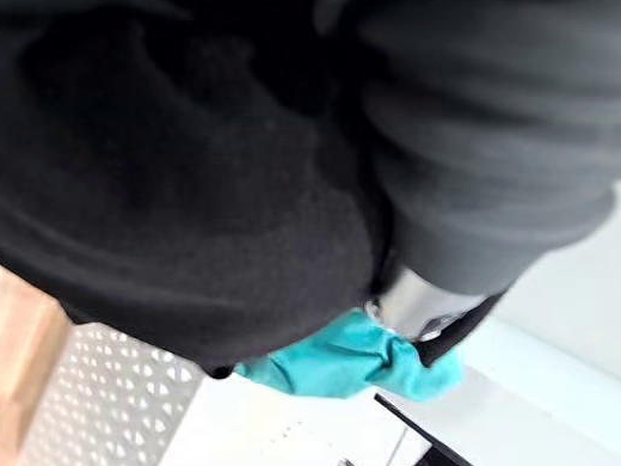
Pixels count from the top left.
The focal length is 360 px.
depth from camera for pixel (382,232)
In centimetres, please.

9.1

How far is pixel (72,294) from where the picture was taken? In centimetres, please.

8.4

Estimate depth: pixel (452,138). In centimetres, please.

6.5

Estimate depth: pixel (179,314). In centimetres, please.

8.5

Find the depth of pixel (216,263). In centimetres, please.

8.7

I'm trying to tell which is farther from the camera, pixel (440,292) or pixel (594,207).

pixel (440,292)

